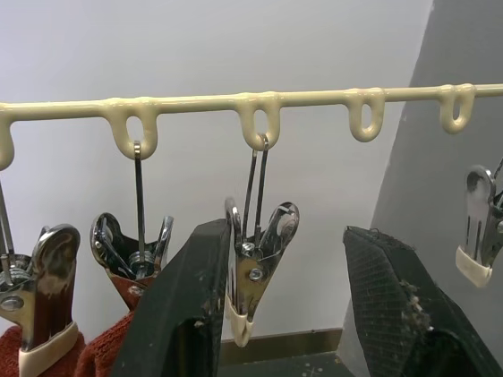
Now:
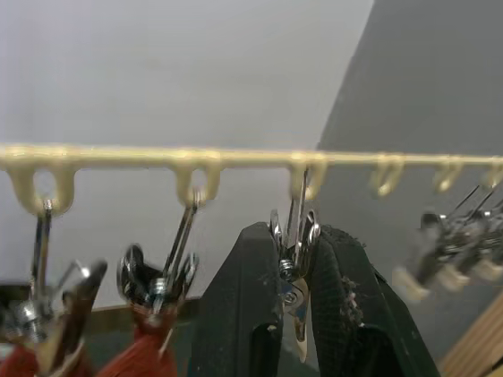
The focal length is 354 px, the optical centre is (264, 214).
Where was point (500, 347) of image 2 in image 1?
out of view
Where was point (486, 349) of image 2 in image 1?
out of view
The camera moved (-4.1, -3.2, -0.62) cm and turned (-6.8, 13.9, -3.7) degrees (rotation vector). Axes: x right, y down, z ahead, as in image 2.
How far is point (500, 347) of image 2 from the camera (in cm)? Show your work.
In image 1: out of view, so can't triangulate
Estimated depth ≈ 46.2 cm
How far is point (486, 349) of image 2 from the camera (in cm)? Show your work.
In image 1: out of view, so can't triangulate
Estimated depth ≈ 45.8 cm
